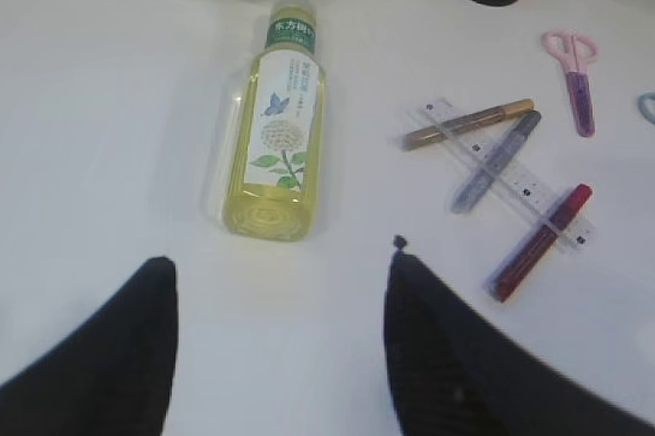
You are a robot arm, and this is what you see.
Q1. Along the gripper's forward direction, how far do the fingertips have left to the ruler, in centimeters? Just the number.
A1. 31.5

Q2. how far from the bottle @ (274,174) are the gripper tips right now
Measure in centimeters. Just the number.
A2. 25.6

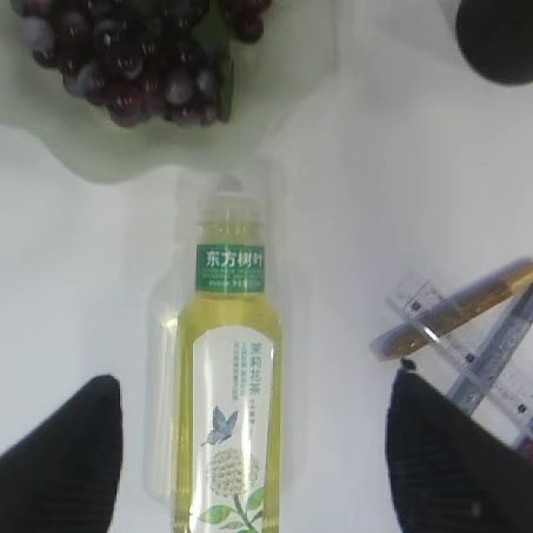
Q3. Along the gripper's forward direction, how far do the fingertips have left to the ruler, in centimeters? Just the number.
A3. 23.3

Q4. how far from the bottle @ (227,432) are the gripper tips right now
Measure in centimeters. Just the number.
A4. 19.7

